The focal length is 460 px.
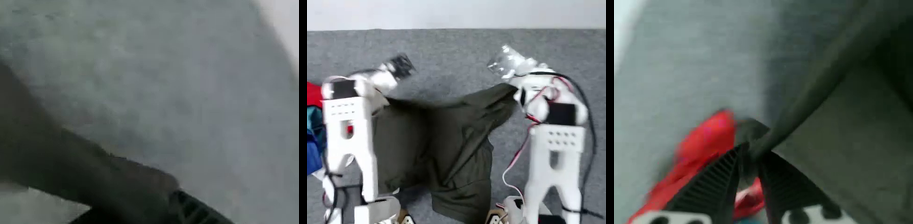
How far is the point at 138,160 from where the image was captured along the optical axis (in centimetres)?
34.7

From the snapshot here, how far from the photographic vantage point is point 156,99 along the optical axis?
1.184 feet

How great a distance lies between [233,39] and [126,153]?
0.158 m

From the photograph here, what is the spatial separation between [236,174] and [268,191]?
0.049 meters

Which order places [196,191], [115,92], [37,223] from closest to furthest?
[37,223]
[115,92]
[196,191]

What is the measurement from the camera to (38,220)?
297 millimetres

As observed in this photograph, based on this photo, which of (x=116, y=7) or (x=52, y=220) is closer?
(x=52, y=220)

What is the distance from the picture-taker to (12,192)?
0.289 meters

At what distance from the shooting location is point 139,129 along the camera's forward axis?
13.75 inches

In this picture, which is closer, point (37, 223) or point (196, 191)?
point (37, 223)

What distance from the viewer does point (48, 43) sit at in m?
0.310

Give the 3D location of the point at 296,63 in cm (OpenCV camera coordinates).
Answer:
(15.4, -5.1, 47.1)

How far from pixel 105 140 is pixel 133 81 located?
0.051 meters

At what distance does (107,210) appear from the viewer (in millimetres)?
122

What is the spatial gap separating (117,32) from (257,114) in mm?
167

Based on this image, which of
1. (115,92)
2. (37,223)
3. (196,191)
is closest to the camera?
(37,223)

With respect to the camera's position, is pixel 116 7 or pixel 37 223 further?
pixel 116 7

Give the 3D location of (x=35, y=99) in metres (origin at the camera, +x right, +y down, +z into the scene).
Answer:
(-0.073, -0.008, 0.301)

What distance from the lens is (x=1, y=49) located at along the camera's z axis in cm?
29.1

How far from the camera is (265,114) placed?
440 mm

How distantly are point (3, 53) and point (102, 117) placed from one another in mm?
79

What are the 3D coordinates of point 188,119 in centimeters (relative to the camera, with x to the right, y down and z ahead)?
(3.2, 0.6, 37.9)

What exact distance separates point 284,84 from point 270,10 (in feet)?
0.248
